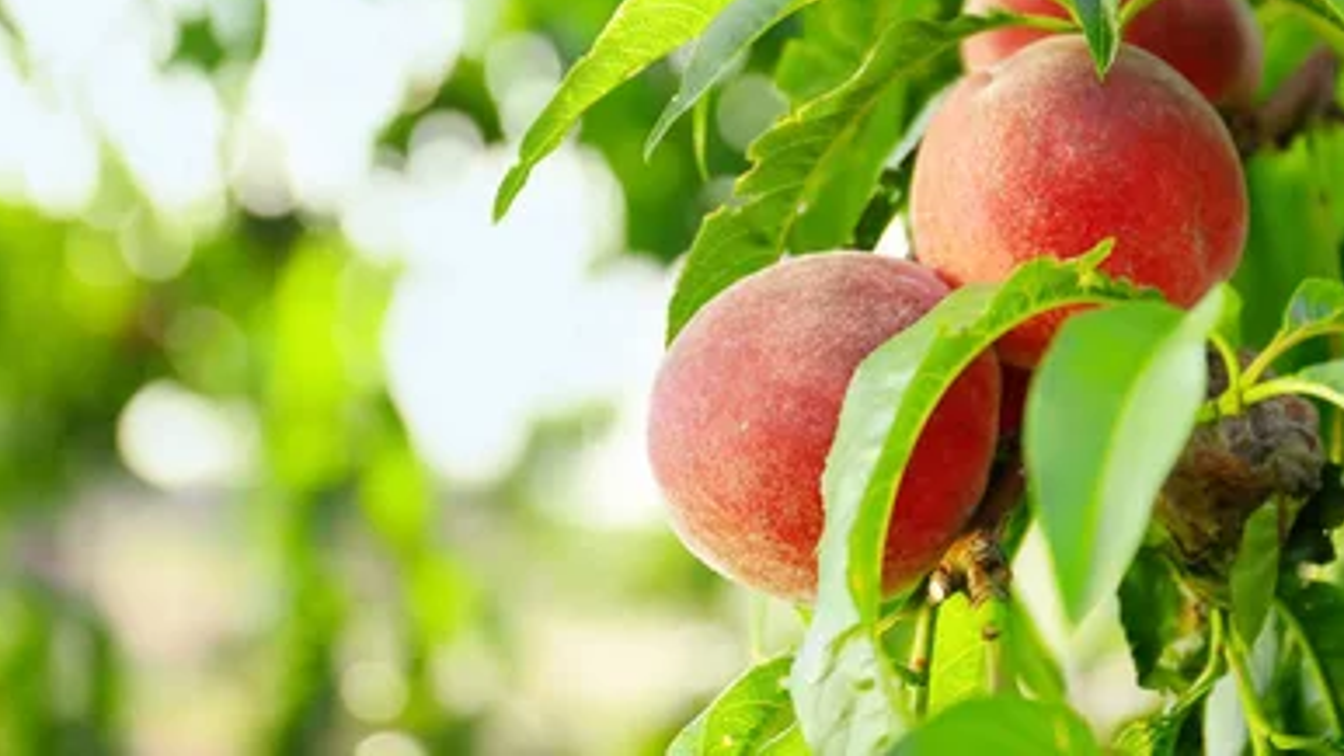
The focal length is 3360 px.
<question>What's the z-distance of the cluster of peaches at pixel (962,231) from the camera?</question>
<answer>67.1 centimeters</answer>
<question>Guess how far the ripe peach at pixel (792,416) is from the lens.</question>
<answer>63.7 centimeters</answer>
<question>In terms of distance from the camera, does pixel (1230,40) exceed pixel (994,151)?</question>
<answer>yes</answer>
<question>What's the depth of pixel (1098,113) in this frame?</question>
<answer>66.2 centimeters</answer>
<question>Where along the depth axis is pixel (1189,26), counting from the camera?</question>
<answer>76.0 centimeters</answer>
